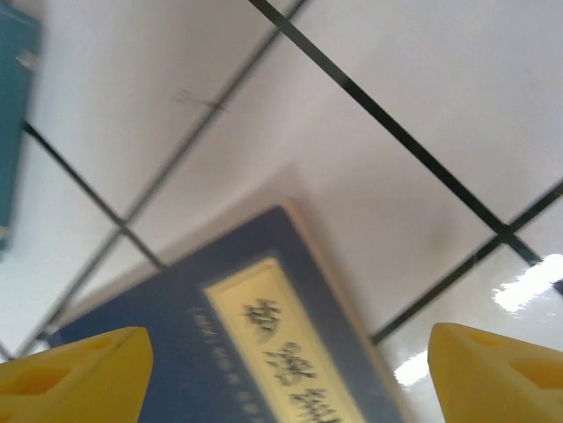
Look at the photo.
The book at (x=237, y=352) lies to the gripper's left.
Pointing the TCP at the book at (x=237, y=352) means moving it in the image down.
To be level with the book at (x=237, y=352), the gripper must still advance 24 millimeters.
